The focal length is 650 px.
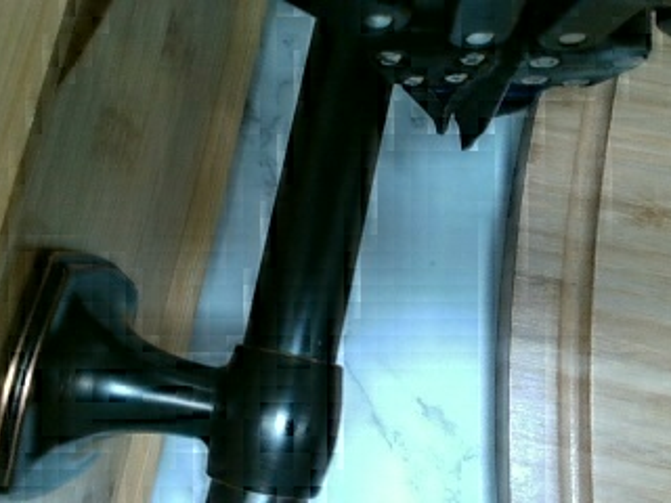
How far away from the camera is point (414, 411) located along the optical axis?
210mm

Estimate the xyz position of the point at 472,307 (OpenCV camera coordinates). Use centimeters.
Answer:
(4.5, 1.8, 21.5)

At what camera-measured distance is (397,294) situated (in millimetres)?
217

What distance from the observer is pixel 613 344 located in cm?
20.0

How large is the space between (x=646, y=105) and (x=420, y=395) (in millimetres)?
119

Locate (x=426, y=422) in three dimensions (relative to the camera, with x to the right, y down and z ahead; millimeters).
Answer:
(29, 55, 209)

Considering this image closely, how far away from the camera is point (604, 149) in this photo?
209 millimetres

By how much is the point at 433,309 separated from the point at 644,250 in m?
0.068

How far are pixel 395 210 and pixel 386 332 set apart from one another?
0.041 metres

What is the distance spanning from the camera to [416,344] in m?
0.213

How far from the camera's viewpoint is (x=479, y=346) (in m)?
0.212

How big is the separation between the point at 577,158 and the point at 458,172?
3.8 centimetres

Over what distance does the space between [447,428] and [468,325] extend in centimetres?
3.4

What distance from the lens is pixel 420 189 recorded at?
222 millimetres

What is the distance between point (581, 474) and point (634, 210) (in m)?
0.083

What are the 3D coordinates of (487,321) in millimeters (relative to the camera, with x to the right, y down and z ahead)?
(50, 23, 214)

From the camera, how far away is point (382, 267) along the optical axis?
0.218 meters

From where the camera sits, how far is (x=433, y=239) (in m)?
0.219
